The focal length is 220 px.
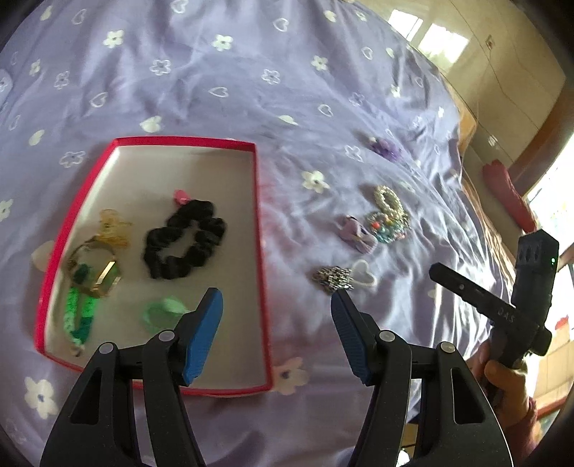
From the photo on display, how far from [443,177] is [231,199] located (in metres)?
0.796

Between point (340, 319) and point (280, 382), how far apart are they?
0.101m

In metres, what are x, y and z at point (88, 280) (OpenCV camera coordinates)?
(-0.171, 0.039, 0.143)

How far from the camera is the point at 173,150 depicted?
10.50 inches

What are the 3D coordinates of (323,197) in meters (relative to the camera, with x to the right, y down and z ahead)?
(0.066, -0.055, 0.303)

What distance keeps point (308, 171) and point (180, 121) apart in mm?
226

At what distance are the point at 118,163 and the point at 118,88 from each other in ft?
0.630

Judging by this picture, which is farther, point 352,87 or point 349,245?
point 352,87

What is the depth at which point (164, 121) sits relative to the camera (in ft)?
0.979

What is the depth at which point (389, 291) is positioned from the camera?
9.25 inches

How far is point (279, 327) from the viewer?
0.607 feet

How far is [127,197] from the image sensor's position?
21.7cm

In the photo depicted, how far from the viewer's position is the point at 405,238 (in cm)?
31.5

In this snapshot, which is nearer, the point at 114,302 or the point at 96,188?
the point at 114,302

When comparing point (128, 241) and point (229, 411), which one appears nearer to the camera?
point (229, 411)

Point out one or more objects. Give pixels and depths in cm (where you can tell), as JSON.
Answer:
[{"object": "red box", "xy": [257, 251], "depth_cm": 20.4}, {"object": "beaded bracelet", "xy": [387, 224]}, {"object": "gold bangle", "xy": [95, 268]}, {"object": "purple scrunchie", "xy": [386, 148], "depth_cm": 43.0}, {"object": "purple bow", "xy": [356, 231], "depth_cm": 26.6}, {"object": "pearl ring", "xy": [387, 199]}]

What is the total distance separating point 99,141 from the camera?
0.768 ft

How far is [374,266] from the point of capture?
26.1 centimetres
